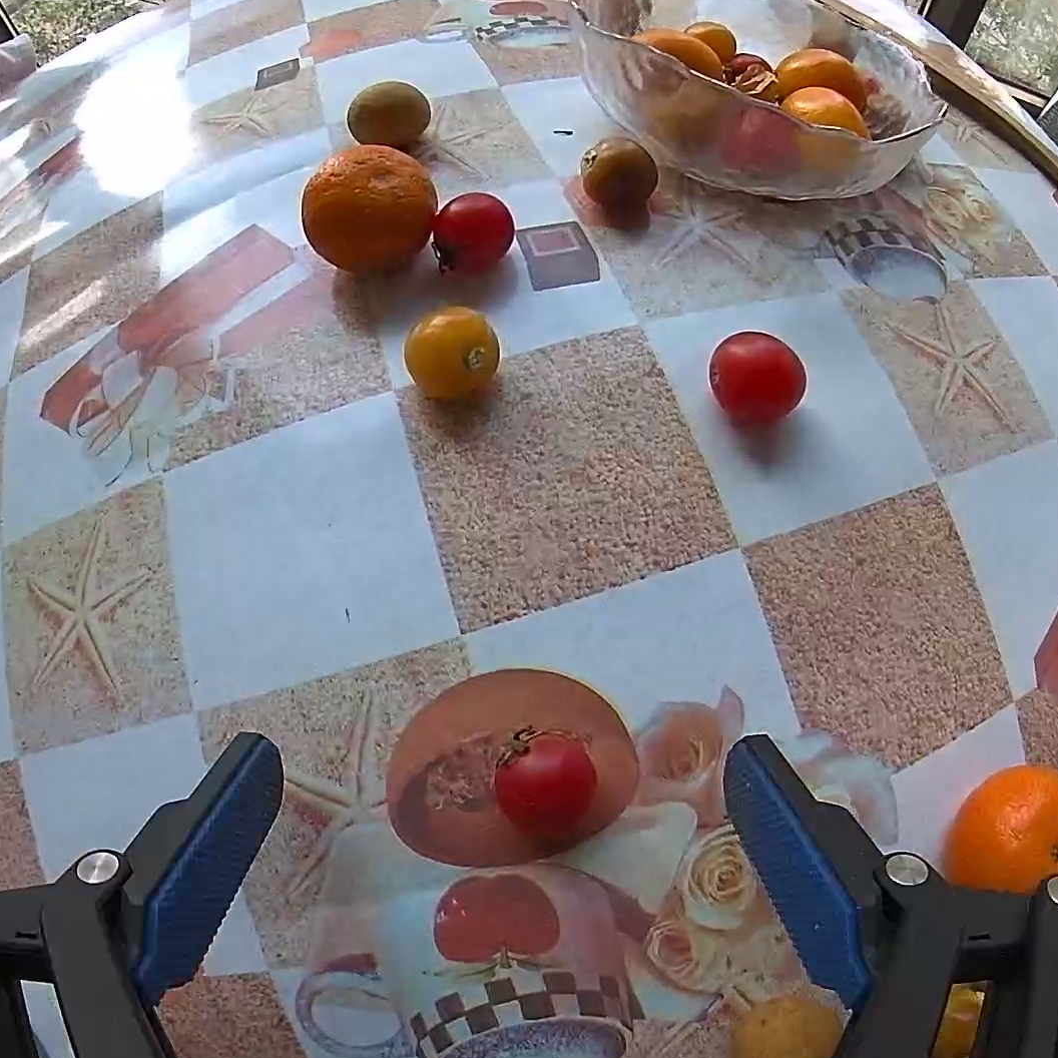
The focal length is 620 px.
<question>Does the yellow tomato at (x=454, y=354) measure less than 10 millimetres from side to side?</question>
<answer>no</answer>
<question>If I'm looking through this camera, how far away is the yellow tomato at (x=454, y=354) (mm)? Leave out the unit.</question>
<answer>132</answer>
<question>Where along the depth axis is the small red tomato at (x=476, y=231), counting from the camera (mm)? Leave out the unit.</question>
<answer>142</answer>
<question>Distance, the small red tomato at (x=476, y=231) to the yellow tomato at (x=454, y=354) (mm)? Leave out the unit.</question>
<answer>40</answer>
